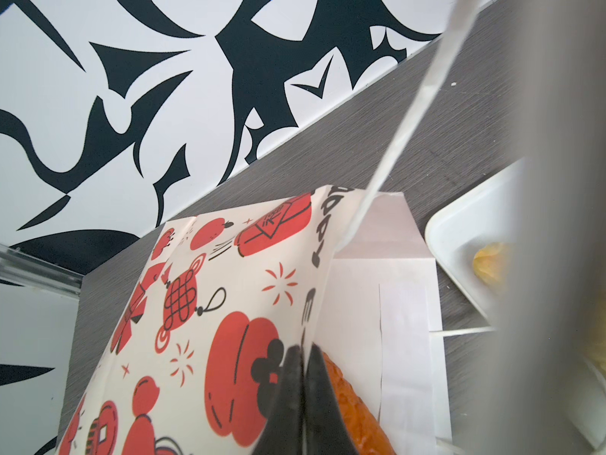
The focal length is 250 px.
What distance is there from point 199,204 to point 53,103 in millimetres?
229

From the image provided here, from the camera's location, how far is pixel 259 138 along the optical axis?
0.470m

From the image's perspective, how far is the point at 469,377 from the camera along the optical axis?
0.221 meters

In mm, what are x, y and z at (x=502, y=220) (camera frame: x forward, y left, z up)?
(265, -206, 7)

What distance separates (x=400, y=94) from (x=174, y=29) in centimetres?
34.2

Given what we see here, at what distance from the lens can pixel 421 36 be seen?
0.459 m

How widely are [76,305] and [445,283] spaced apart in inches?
25.81

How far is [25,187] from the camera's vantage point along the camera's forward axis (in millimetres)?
377

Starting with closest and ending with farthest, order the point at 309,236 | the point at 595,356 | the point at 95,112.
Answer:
the point at 309,236
the point at 595,356
the point at 95,112

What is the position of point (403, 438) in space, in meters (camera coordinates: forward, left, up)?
(0.209, -0.080, -0.157)

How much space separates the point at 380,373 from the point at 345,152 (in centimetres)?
28.0

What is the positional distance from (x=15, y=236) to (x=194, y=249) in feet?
1.450

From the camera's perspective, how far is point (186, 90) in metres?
0.377

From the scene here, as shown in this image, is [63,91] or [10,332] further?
[10,332]

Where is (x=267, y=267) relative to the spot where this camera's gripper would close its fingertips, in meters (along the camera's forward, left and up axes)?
(0.041, 0.017, 0.028)

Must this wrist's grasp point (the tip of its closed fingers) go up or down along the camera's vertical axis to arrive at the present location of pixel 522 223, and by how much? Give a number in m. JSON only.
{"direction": "up", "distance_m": 0.051}

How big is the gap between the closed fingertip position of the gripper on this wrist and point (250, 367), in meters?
0.029

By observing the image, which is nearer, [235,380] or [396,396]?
[235,380]

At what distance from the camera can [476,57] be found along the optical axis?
38.8cm

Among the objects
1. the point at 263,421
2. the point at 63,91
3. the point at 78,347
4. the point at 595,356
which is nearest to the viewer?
the point at 263,421

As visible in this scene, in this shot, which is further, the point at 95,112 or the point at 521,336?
the point at 95,112

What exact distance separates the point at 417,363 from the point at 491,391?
0.055m

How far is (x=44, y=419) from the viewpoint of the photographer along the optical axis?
392 millimetres

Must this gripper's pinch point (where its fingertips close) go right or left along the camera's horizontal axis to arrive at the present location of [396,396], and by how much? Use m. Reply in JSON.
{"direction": "right", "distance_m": 0.081}

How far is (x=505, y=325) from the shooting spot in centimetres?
22.6

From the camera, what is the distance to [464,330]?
0.775ft

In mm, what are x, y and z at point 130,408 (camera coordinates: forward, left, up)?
(157, 106, -103)
